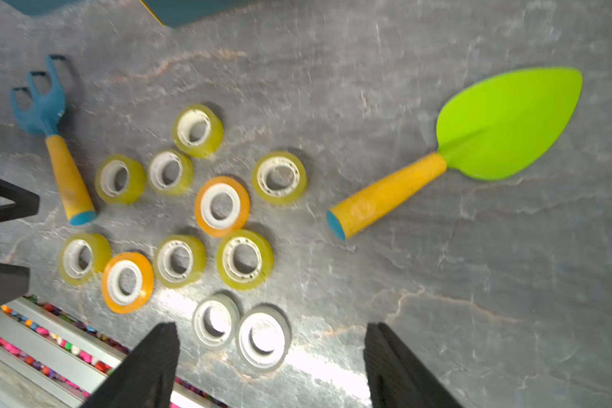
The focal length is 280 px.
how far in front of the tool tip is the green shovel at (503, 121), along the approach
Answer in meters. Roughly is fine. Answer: 0.16m
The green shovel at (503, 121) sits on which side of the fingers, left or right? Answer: Right
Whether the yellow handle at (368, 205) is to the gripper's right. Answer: Yes
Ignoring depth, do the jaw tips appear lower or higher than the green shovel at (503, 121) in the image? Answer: Lower
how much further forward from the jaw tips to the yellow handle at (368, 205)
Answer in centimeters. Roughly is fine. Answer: 12cm
